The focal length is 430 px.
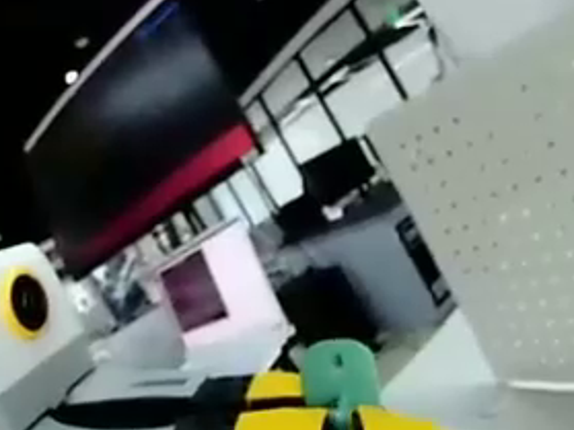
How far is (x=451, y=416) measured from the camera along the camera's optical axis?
0.49 metres

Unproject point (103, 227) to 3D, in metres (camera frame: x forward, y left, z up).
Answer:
(0.849, 0.380, -0.026)

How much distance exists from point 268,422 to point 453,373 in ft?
1.87

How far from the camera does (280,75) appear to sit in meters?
5.09

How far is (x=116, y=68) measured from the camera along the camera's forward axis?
28.81 inches

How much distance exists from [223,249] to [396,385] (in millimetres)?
427

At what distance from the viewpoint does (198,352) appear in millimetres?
935

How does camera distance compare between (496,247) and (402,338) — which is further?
(402,338)

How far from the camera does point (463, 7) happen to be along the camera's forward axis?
2.35m

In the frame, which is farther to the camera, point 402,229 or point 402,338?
point 402,338

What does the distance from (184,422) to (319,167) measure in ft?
9.74

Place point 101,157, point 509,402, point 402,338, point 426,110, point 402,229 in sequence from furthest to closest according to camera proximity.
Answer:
point 402,338, point 402,229, point 101,157, point 509,402, point 426,110

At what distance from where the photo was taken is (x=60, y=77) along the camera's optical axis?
297.2 cm

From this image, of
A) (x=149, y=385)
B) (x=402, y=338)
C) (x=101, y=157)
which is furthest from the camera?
(x=402, y=338)

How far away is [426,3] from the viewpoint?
252.6 centimetres

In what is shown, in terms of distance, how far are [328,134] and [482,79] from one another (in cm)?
469.1

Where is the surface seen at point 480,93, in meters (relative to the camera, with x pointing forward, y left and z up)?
(0.334, -0.162, 0.104)

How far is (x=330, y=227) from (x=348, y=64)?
2167mm

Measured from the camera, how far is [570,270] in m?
0.34

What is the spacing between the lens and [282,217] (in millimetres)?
3182

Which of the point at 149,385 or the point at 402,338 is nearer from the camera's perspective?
the point at 149,385

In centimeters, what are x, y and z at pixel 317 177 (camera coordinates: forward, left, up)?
(304.1, -21.5, 25.9)

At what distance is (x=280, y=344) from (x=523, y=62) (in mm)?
629
